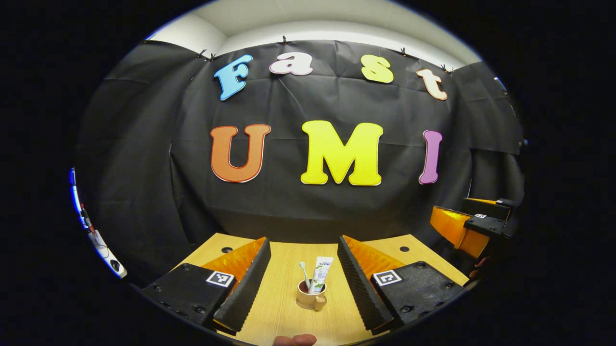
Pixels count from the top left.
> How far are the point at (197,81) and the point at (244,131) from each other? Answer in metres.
I'd say 0.505 m.
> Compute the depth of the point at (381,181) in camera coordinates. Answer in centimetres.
61.0 cm, roughly.
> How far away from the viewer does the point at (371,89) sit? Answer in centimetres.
Its depth is about 57.3 cm.
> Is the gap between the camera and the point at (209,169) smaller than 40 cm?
no
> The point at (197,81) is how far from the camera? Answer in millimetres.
507 mm or so.
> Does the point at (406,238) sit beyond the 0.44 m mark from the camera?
yes
